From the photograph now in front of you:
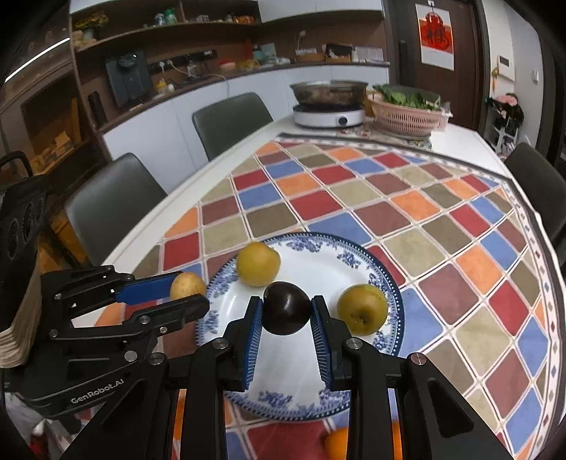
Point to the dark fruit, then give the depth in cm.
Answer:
(286, 312), 10.7 cm

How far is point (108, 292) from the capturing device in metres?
0.117

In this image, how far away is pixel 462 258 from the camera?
224 mm

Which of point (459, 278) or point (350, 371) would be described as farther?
point (459, 278)

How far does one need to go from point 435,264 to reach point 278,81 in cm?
181.0

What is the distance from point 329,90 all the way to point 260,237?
485 mm

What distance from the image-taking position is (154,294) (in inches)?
5.46

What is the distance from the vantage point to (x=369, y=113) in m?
0.599

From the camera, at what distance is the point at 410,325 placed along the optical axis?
186mm

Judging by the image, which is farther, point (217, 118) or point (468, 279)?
point (217, 118)

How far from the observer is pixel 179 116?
84.4cm

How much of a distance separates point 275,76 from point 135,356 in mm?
1889

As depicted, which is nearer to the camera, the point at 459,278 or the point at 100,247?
the point at 459,278

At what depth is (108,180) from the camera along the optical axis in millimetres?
570

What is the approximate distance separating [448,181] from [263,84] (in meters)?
1.485

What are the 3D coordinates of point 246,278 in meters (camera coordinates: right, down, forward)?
(-0.042, 0.036, 0.227)

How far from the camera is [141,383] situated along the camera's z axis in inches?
2.01

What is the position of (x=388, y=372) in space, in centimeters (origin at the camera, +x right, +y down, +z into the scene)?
(3.6, 4.5, 6.1)
